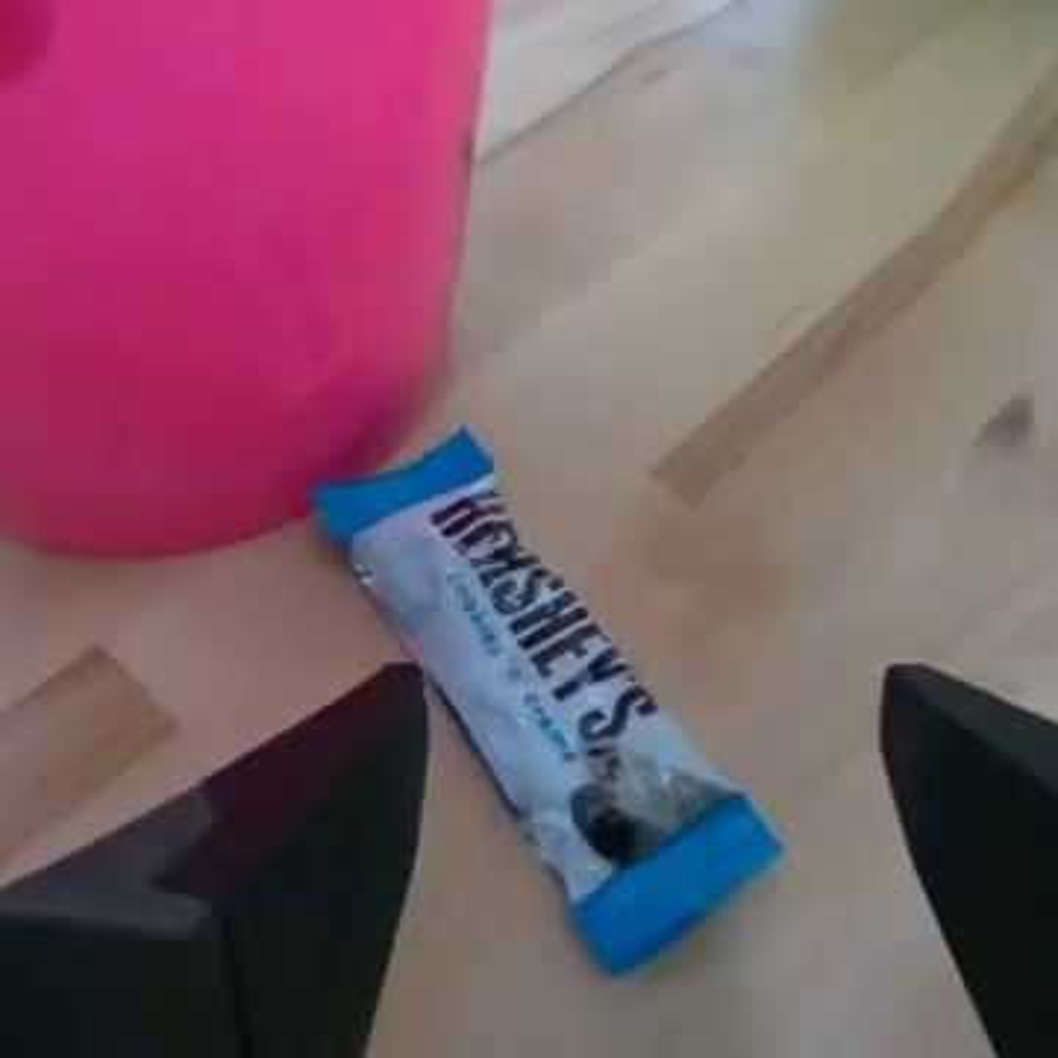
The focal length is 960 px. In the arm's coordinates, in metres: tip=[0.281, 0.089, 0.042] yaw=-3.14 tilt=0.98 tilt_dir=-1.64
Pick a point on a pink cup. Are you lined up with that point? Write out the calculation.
Pink cup: at (95, 265)
Spot straight below the gripper: (611, 823)
Gap right in the image ≈ -0.069 m
Gap up in the image ≈ 0.042 m
Image right, in the arm's axes = (cos(yaw), sin(yaw)) = (cos(-3.14), sin(-3.14)) = (-1.000, -0.002)
Image up, in the arm's axes = (-sin(yaw), cos(yaw)) = (0.002, -1.000)
Move = gap right · image right + gap up · image up = -0.069 · (-1.000, -0.002) + 0.042 · (0.002, -1.000) = (0.069, -0.042) m
Goal = tip + move = (0.281, 0.089) + (0.069, -0.042) = (0.350, 0.047) m
Distance to move = √(0.069² + (-0.042)²) = 0.081 m
Lined up (within 0.02 m)? 0.081 ≥ 0.02, so no
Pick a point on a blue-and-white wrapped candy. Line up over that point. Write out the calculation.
Blue-and-white wrapped candy: at (551, 692)
Spot straight below the gripper: (611, 823)
Gap right in the image ≈ -0.010 m
Gap up in the image ≈ 0.021 m
Image right, in the arm's axes = (cos(yaw), sin(yaw)) = (cos(-3.14), sin(-3.14)) = (-1.000, -0.002)
Image up, in the arm's axes = (-sin(yaw), cos(yaw)) = (0.002, -1.000)
Move = gap right · image right + gap up · image up = -0.010 · (-1.000, -0.002) + 0.021 · (0.002, -1.000) = (0.010, -0.021) m
Goal = tip + move = (0.281, 0.089) + (0.010, -0.021) = (0.291, 0.068) m
Distance to move = √(0.010² + (-0.021)²) = 0.023 m
Lined up before moving (within 0.02 m)? 0.023 ≥ 0.02, so no
